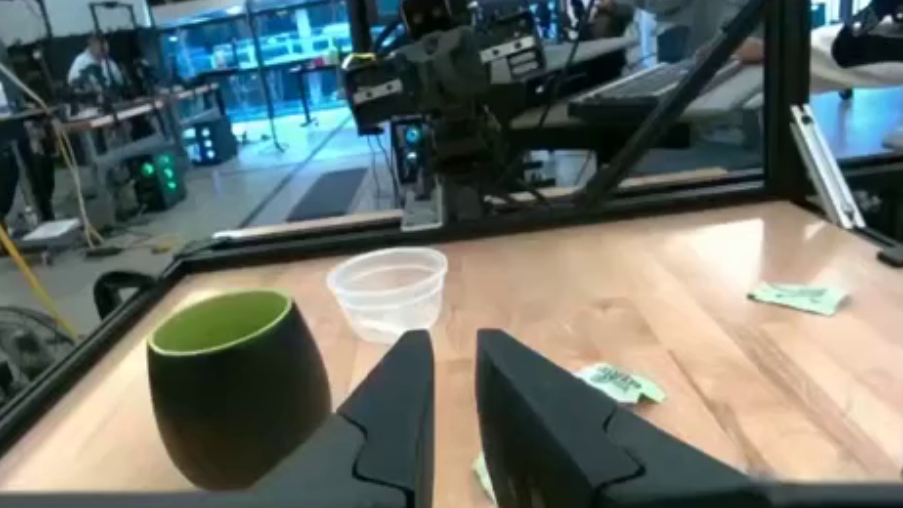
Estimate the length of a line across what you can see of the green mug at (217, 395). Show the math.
True size ≈ 9.5 cm
Edge pixels: (156, 416), (321, 361)
Apparent size = √((321 − 156)² + (416 − 361)²) = 174 px
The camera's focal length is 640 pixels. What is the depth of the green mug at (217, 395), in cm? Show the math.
Depth = focal length × true size / apparent size = 640 × 9.5 / 174 = 34.9 cm
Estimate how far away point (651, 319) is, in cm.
50.0
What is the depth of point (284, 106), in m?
6.046
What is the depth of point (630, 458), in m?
0.062
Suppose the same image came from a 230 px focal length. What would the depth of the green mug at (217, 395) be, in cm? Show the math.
Depth = focal length × true size / apparent size = 230 × 9.5 / 174 = 12.6 cm
